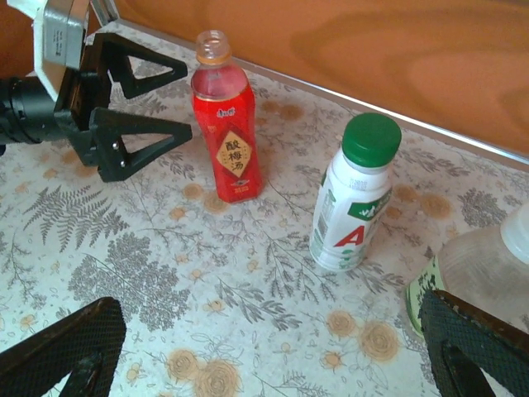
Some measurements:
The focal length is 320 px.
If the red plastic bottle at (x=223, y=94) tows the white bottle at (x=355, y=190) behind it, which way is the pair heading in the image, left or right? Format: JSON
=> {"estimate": "left"}
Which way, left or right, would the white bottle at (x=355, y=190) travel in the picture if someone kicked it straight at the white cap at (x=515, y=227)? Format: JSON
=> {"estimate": "right"}
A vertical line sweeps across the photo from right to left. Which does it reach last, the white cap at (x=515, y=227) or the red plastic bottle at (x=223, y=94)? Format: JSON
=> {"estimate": "the red plastic bottle"}
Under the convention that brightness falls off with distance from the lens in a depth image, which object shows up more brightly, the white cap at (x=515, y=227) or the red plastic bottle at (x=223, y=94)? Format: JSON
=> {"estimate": "the white cap"}
